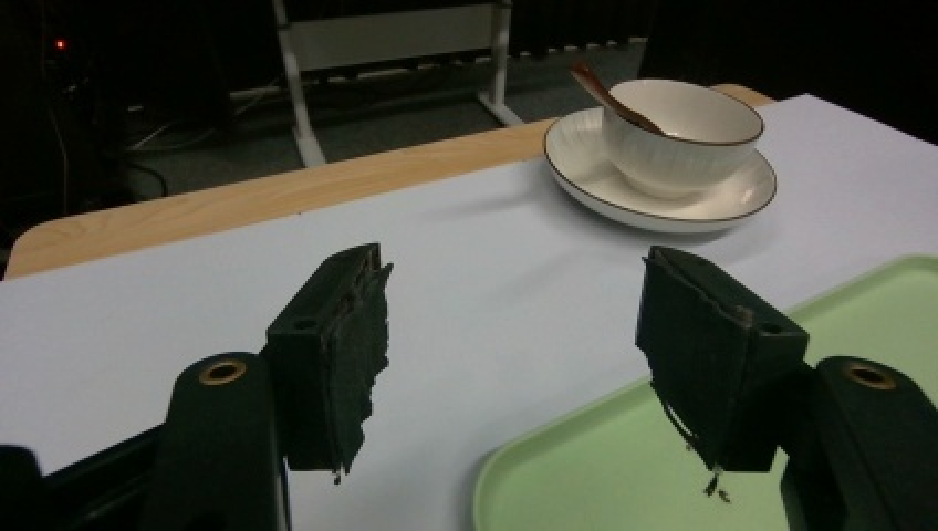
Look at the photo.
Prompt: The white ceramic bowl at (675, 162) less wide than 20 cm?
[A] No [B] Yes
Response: B

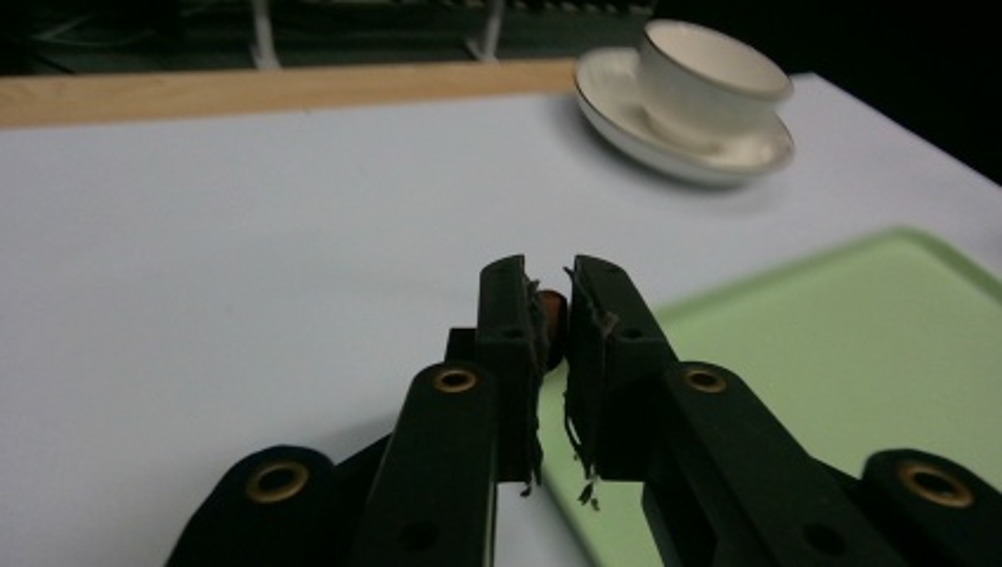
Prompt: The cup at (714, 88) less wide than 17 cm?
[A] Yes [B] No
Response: A

